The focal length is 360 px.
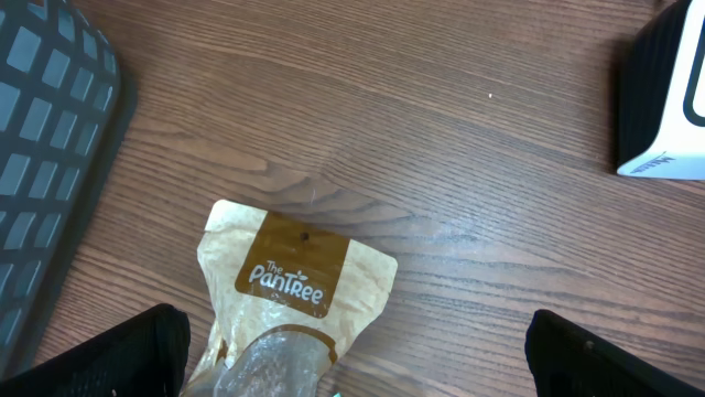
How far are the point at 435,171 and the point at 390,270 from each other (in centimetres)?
9.1

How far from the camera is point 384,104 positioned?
311mm

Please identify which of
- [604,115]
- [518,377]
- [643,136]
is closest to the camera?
[643,136]

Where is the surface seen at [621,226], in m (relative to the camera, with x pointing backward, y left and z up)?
(-0.289, -0.218, -0.022)

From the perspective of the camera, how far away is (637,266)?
28.4cm

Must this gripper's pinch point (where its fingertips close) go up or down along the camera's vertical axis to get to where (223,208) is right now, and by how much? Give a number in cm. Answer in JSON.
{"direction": "up", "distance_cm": 2.6}

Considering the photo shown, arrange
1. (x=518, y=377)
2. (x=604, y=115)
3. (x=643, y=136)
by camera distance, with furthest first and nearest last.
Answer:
(x=604, y=115)
(x=518, y=377)
(x=643, y=136)

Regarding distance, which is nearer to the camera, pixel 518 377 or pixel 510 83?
pixel 518 377

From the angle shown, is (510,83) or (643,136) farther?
(510,83)

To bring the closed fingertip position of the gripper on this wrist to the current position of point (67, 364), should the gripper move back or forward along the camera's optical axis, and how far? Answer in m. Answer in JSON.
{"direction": "back", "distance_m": 0.033}

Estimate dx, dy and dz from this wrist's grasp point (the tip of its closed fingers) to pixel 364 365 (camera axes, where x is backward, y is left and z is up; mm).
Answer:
(-190, -9, -99)

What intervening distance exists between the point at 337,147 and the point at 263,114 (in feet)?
0.238

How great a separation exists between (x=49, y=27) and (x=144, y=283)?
0.197 meters

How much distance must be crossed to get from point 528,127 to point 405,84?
110 millimetres

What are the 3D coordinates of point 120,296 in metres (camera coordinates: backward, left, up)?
(-0.302, 0.199, -0.082)

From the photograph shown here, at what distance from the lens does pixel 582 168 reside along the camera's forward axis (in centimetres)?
29.6

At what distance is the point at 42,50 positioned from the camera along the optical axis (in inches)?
8.21

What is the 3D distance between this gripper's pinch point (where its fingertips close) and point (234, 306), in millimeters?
177

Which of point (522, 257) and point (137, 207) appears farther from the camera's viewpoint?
point (137, 207)

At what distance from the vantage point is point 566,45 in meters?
0.310

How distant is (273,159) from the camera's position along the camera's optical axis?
310 mm

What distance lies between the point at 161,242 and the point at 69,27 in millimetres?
168

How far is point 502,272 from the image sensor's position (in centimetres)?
28.9

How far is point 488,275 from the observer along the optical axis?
0.950 ft

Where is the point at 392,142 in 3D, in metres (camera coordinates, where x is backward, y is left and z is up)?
(-0.307, -0.033, 0.048)

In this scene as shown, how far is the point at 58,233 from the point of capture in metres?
0.269

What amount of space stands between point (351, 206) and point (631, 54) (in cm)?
25.5
